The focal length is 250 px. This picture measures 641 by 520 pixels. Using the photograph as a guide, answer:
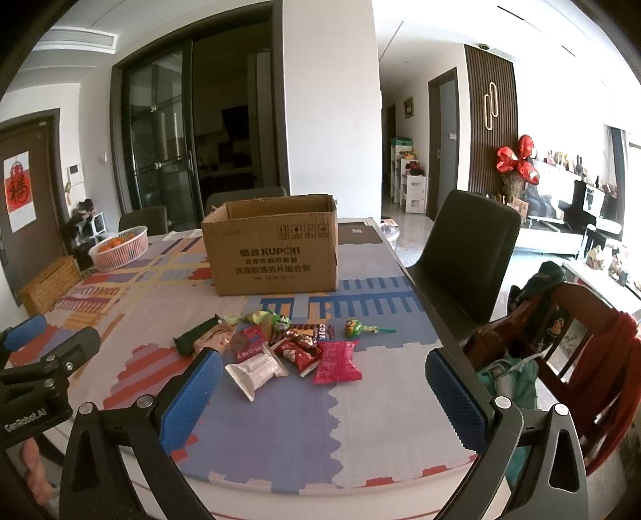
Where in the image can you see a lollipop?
(355, 327)

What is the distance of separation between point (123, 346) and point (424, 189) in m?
3.786

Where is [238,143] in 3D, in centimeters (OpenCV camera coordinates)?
(-63.7, -98.7, 157.3)

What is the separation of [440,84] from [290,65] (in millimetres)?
2511

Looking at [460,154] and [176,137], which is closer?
[176,137]

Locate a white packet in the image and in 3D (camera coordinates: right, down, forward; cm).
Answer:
(257,370), at (-7.5, 10.7, 25.7)

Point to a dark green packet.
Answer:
(196, 334)

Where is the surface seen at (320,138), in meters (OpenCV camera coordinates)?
(-0.021, -0.838, 1.345)

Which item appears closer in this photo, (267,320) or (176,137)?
(267,320)

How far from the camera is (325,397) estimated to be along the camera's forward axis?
0.255 meters

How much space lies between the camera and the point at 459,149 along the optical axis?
2.124 metres

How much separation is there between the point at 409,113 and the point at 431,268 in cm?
388.8

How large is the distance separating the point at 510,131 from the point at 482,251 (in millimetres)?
2337

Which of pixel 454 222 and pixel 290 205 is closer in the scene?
pixel 290 205

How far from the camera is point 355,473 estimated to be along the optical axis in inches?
6.68

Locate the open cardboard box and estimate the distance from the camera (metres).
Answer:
(273, 248), 0.394 metres

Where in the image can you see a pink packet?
(337, 360)

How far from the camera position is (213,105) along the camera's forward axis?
1375 mm

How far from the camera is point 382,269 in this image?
508 mm

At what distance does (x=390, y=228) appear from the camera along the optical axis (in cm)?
214.9

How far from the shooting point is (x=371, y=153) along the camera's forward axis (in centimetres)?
138.9

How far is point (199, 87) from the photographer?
1273 mm
